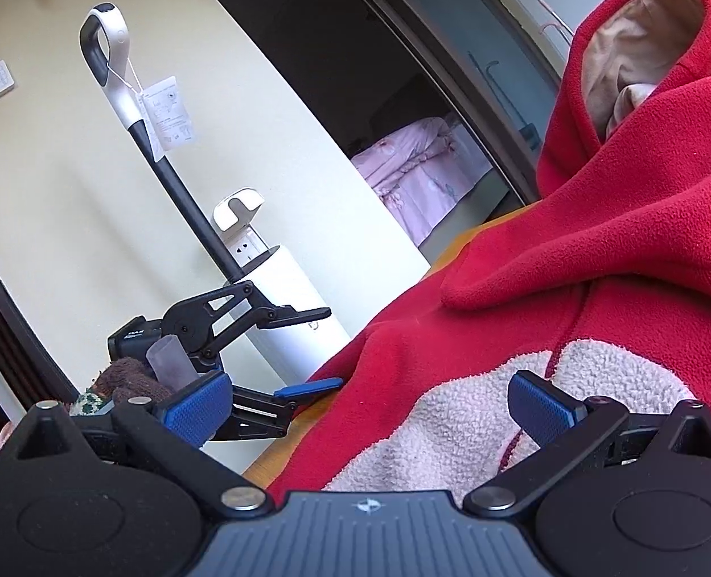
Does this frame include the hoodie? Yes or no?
yes
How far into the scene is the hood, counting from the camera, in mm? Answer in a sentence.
The photo places the hood at a depth of 235 mm.
